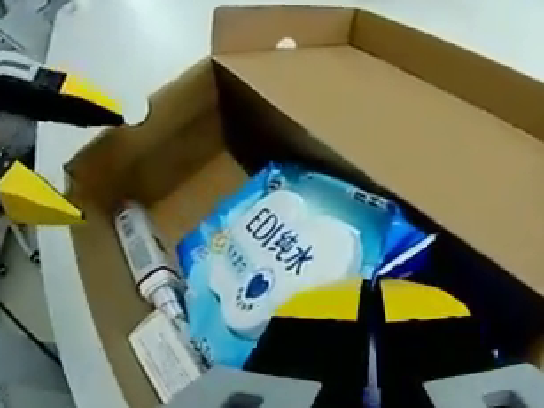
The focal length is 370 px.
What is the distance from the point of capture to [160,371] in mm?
173

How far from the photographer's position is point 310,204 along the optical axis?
0.598 ft

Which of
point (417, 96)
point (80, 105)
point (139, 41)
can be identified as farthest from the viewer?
point (139, 41)

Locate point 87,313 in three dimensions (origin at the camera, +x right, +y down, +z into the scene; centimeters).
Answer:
(-16.7, 10.3, 29.5)

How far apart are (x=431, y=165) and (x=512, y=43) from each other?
0.805 feet

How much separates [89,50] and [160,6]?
7.25 inches

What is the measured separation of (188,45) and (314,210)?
1.436ft

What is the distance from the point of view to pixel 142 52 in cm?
56.9

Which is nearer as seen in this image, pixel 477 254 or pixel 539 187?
pixel 477 254

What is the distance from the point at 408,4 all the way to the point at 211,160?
0.309 meters

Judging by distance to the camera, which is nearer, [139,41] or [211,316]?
[211,316]

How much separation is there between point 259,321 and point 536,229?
0.130 metres

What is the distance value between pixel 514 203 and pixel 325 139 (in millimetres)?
101

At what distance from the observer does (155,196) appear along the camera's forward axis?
32.5cm

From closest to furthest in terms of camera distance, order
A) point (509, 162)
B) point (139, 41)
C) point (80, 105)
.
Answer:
1. point (509, 162)
2. point (80, 105)
3. point (139, 41)

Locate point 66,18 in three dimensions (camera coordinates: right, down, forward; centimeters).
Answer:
(-75.2, -55.4, 103.6)

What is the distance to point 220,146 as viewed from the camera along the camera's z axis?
0.336m

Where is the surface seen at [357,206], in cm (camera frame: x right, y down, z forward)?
(3.8, 0.1, 16.4)

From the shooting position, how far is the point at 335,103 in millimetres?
226

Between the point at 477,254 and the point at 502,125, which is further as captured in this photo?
the point at 502,125

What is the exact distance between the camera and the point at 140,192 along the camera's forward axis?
0.315 metres

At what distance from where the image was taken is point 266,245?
7.30 inches

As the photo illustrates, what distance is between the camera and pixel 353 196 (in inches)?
6.66
